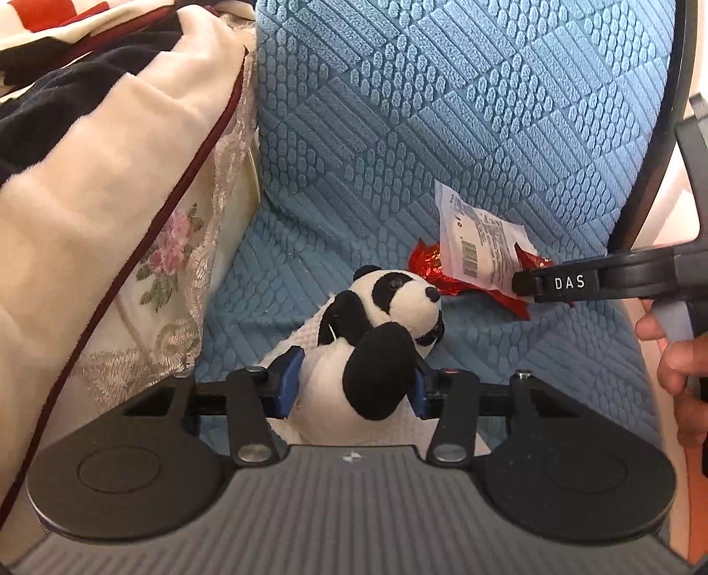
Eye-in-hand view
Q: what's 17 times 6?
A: 17 times 6 is 102.
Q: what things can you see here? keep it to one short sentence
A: a plush panda, red foil and a whitish packet, a blue chair cover, a striped blanket, some lace-trimmed floral fabric, and two grippers, one with a hand by it.
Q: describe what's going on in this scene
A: a gripper in the foreground has its jaws around a soft panda toy on a blue covered chair. a second gripper reaches in from the right, with a hand beside it, towards some shiny red foil and a whitish packet. a thick striped blanket and lacy floral fabric are bunched up on the left.
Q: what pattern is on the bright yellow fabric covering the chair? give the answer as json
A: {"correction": "the chair fabric is blue, not yellow", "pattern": "textured diamond-like patches of ridges and small bumps"}
Q: Looking from the camera, how much further away is the blue textured cloth chair cover at column 487, row 111 than the cream velvety blanket at column 89, row 186, in centimeters? Digits only.
A: 11.8
Q: From where this photo was taken, how far away is the small black-and-white plush panda at column 381, row 336, in centimeters? Digits only.
A: 12.8
